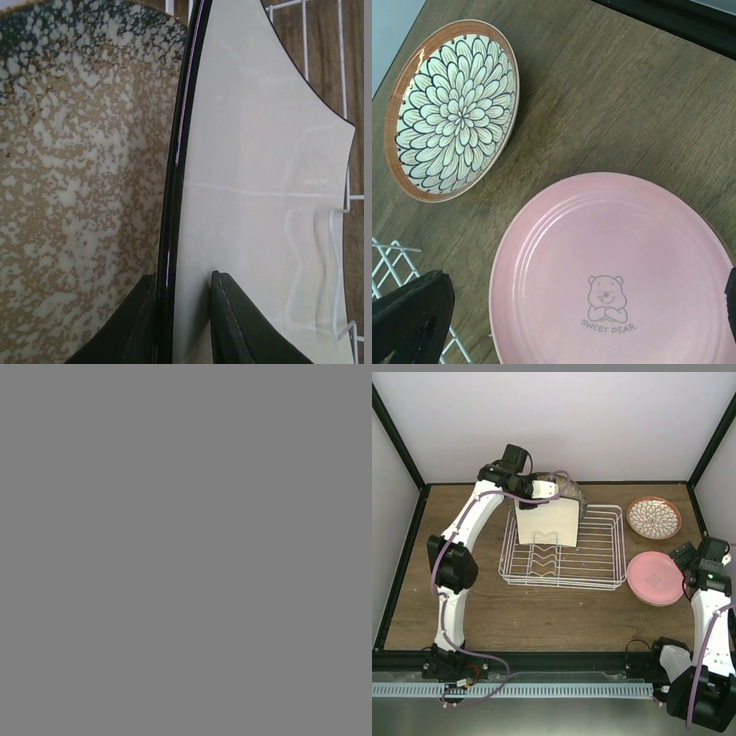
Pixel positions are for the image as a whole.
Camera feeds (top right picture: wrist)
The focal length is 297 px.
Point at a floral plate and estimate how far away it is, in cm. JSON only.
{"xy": [453, 110], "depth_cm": 35.7}
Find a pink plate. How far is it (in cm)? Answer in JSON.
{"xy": [608, 280], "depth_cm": 23.8}
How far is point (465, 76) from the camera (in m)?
0.36
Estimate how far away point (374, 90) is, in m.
0.49
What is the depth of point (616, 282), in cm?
23.6
